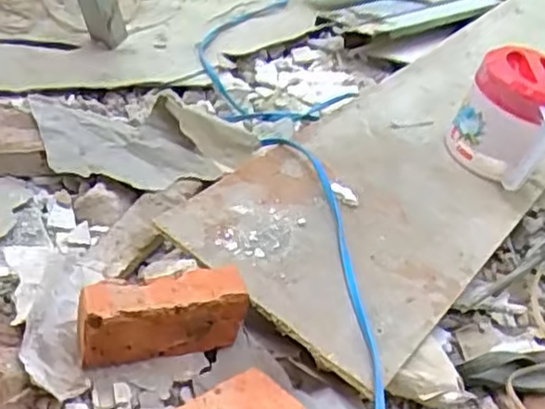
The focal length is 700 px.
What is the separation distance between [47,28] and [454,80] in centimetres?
72.9

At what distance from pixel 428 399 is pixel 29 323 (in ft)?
1.306

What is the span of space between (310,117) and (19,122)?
421mm

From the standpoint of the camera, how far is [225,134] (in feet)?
2.971

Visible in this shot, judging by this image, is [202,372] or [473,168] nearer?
[202,372]

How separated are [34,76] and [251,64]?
36.0cm

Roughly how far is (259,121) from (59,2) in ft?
1.750

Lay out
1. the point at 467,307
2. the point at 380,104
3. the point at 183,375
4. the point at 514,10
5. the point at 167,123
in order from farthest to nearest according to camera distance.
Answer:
the point at 514,10 → the point at 380,104 → the point at 167,123 → the point at 467,307 → the point at 183,375

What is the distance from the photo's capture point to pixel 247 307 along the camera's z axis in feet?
2.227

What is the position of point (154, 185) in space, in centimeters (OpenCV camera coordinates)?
(-14.9, -2.4, 87.7)

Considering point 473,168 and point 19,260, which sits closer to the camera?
point 19,260

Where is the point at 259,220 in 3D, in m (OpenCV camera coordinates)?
(-0.016, 0.018, 0.805)

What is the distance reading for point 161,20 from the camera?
1245 millimetres

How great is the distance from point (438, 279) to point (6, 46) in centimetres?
82.5

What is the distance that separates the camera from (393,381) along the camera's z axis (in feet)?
2.273

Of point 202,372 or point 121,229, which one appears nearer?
point 202,372

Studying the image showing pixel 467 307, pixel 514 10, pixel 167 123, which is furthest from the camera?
pixel 514 10

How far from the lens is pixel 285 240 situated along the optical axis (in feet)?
2.602

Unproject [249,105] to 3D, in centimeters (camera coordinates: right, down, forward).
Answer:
(-3.8, -16.1, 115.0)

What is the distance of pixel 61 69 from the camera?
113.8 centimetres

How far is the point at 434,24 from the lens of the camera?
1.258m

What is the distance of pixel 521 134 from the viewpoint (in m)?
0.922

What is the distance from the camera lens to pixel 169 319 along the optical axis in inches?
25.58
